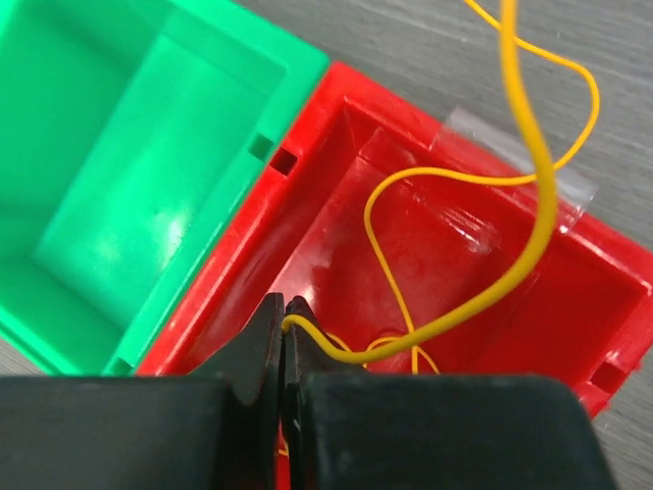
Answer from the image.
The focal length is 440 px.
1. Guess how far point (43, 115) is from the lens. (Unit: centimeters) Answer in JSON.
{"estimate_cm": 18.9}
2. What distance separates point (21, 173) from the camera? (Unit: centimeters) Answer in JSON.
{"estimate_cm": 19.5}
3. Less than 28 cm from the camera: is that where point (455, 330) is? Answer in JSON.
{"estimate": true}
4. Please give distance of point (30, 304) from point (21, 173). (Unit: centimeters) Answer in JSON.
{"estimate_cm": 6.3}
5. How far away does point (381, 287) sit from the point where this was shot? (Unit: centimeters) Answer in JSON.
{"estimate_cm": 20.8}
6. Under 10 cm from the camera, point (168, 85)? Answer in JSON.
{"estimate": false}
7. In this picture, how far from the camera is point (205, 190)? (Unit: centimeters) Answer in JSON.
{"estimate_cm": 21.9}
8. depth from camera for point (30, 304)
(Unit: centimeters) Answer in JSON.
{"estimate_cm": 20.0}
